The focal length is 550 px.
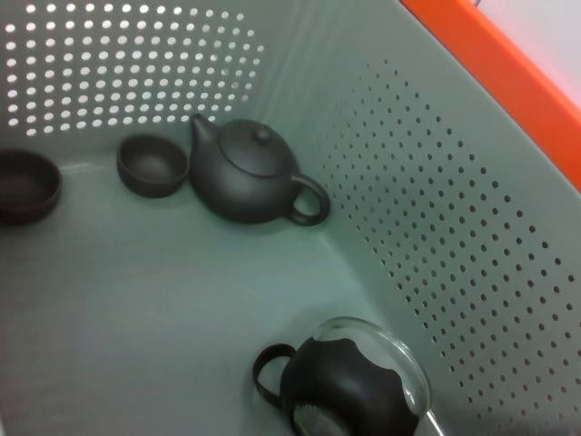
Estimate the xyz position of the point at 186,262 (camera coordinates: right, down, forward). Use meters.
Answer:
(-0.071, 0.027, 0.359)

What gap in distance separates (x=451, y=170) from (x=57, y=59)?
0.224 m

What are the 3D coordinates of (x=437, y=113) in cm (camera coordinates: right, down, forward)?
(7.9, -6.0, 30.8)

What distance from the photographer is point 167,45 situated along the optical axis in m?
0.329

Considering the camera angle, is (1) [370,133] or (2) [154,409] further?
(1) [370,133]

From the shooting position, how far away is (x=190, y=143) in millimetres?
401

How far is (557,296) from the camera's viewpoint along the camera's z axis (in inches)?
10.82

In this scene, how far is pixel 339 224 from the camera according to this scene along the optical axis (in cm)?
39.6

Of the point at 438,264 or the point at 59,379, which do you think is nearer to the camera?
the point at 59,379

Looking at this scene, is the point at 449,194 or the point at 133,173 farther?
the point at 133,173

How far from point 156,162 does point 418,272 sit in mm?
192

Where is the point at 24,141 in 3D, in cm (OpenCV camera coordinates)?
(-16.3, -4.8, 33.5)

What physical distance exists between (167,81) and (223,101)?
4.7 cm

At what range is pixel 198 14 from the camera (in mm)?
321

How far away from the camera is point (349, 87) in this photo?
14.04 inches

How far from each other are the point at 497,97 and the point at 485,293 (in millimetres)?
107

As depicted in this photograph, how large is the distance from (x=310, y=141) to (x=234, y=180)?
0.217 feet

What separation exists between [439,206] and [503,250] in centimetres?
4.4

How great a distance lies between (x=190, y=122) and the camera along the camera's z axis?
38.6 cm

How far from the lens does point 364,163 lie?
0.361 metres

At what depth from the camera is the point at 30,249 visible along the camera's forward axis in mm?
323
